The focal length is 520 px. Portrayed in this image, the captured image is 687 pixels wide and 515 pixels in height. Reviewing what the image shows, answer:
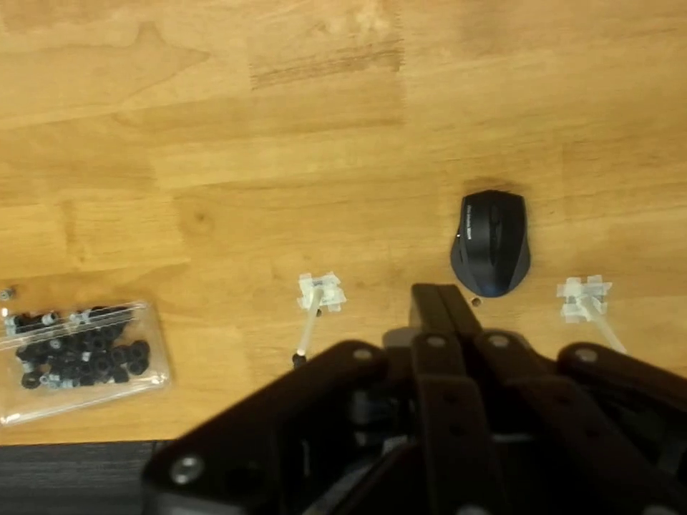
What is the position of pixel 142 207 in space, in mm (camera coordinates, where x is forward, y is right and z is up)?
(525, -202, 50)

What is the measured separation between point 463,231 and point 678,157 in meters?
0.19

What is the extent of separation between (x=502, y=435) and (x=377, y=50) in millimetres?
410

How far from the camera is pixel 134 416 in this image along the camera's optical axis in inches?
24.44

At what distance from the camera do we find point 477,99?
45.7cm

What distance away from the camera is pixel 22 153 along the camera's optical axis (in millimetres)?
519

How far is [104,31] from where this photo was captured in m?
0.47

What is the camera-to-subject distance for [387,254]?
1.690 feet

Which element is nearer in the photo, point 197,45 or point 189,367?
point 197,45

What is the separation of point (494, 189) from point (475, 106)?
0.08 metres

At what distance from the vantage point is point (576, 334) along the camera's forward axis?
20.71 inches

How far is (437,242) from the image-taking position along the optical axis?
506mm

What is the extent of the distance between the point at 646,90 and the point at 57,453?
6.503ft

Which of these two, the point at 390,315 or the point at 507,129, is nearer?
the point at 507,129

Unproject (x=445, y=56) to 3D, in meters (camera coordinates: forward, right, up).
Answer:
(0.448, 0.087, 0.171)

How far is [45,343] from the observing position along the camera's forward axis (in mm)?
580

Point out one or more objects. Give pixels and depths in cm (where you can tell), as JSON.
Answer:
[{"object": "computer mouse", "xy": [491, 242], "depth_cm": 48.5}, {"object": "clear plastic box", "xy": [158, 350]}, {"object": "wooden bench", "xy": [320, 179], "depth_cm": 49.6}]

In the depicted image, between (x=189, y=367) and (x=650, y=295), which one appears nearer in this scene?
(x=650, y=295)
